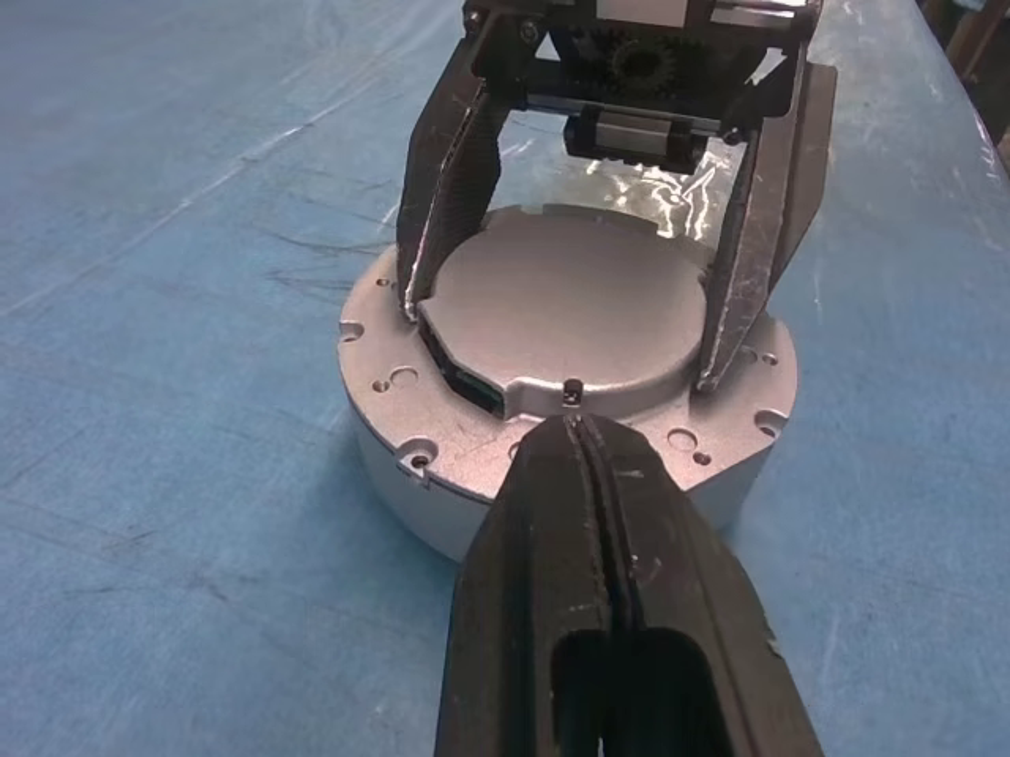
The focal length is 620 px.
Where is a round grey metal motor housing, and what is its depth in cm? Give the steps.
Location: (565, 308)
Opposite edges: (350, 400), (792, 346)
Apparent size = √((792 - 350)² + (400 - 346)²) = 445 px
Actual size ≈ 8.9 cm
Depth = focal length × actual size / apparent size = 620 × 8.9 / 445 = 12.4 cm
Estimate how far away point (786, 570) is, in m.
0.13
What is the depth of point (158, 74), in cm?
31.5
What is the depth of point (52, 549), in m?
0.13
